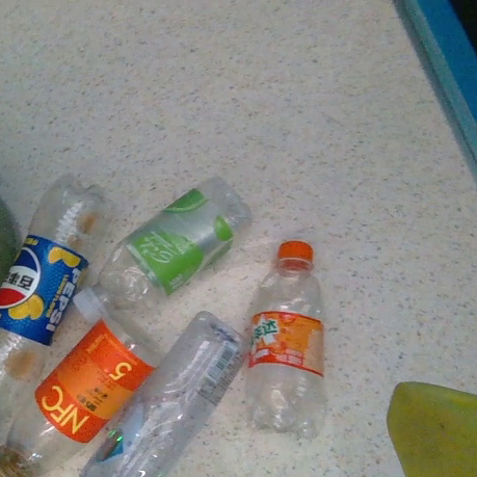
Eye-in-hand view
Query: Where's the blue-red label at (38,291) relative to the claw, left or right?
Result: Left
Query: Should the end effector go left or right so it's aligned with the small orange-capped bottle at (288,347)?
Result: Right
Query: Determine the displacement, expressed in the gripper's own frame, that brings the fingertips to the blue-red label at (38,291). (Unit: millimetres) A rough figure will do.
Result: Left by 112 mm; down by 94 mm; forward by 201 mm
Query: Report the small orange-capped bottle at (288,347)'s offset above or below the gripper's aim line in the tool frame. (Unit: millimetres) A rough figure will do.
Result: Down by 122 mm
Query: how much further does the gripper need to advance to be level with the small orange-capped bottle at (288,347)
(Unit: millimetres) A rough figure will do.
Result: 170 mm
